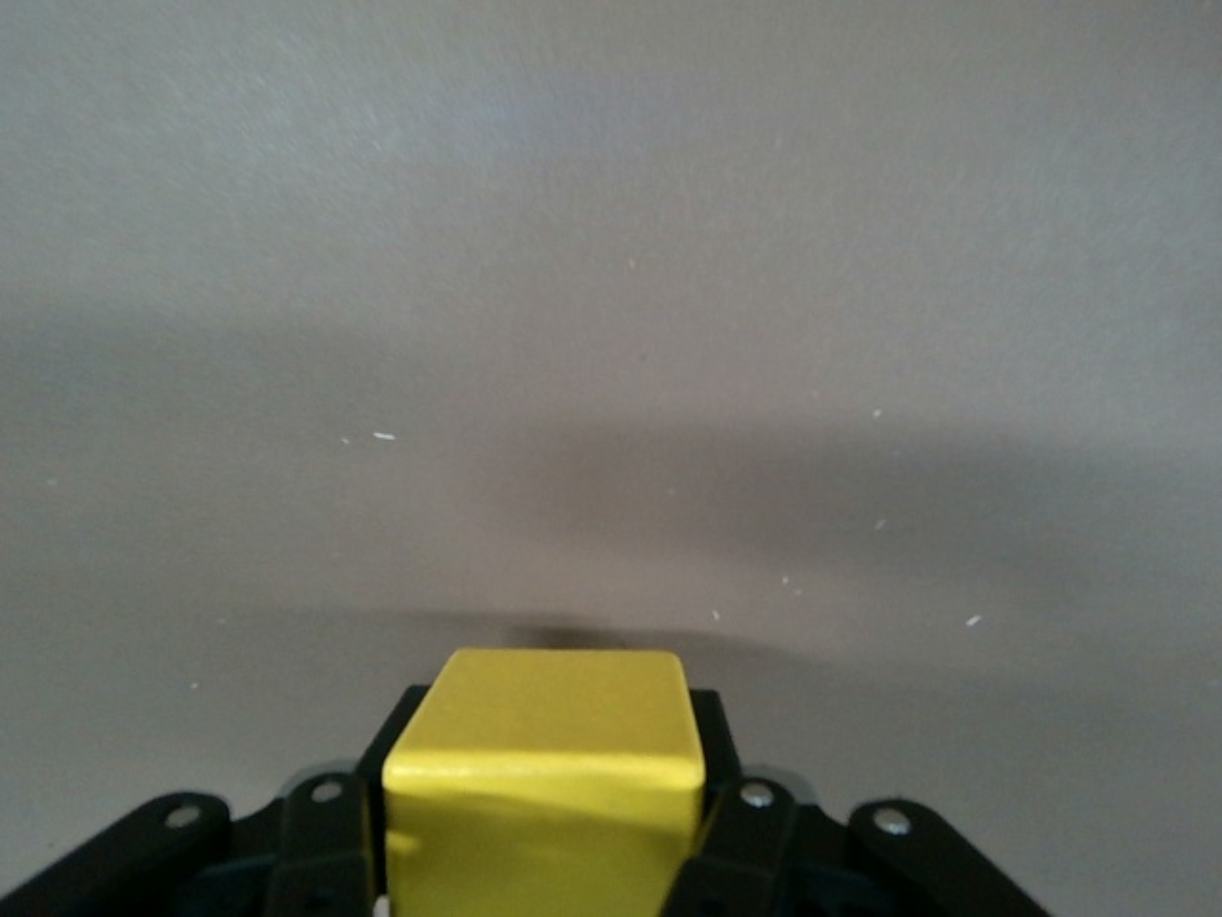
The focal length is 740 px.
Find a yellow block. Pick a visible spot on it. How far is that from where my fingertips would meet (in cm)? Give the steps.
Where the fingertips would meet: at (567, 730), depth ≈ 16.4 cm
Yellow block: at (545, 772), depth ≈ 11.6 cm
Ahead = object depth - fingertip depth = 11.6 - 16.4 = -4.8 cm
Right of the fingertips ≈ 0.0 cm
Down from the fingertips ≈ -1.1 cm
Distance = √(ahead² + right² + down²) = √((-4.8)² + 0.0² + (-1.1)²) = 4.9 cm
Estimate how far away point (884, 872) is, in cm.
10.0
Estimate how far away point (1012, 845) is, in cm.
19.6
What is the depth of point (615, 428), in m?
0.17
